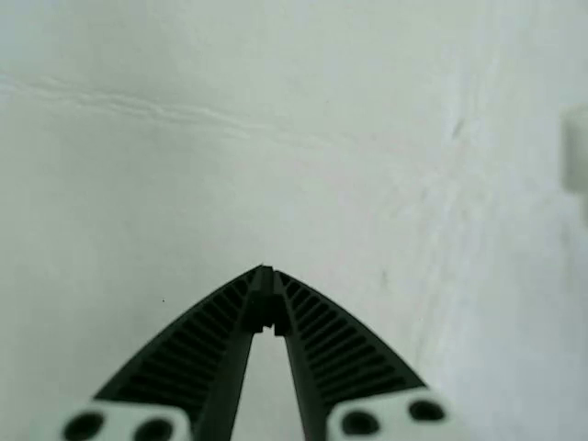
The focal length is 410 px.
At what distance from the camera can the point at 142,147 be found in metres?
0.26

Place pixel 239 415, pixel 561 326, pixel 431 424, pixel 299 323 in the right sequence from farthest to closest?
pixel 239 415 > pixel 561 326 > pixel 299 323 > pixel 431 424

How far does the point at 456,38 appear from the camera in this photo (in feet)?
0.72

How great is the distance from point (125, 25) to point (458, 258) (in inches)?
9.55

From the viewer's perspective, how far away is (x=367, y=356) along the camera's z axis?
91mm

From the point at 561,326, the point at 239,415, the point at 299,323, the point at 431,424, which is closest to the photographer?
the point at 431,424

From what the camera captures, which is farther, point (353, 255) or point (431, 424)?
point (353, 255)

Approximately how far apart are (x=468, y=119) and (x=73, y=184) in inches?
9.55

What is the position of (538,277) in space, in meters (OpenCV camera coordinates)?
(0.128, 0.029, 0.217)

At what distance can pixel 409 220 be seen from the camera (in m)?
0.23

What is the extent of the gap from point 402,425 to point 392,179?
0.17 metres

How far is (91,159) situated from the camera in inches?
10.52

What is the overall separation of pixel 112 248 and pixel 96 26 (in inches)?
5.55

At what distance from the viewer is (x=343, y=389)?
0.08 meters

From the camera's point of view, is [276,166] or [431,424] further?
[276,166]

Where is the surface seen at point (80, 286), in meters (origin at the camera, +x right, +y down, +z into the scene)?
(-0.139, 0.043, 0.272)

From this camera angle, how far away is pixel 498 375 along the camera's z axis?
223mm

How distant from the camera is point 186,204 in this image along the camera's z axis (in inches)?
10.05

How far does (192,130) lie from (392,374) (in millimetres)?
205

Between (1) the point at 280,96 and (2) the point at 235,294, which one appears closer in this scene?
(2) the point at 235,294

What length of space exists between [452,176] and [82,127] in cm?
22.8

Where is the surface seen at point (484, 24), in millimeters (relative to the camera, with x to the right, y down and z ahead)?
(100, -103, 218)

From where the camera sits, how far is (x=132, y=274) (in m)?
0.27
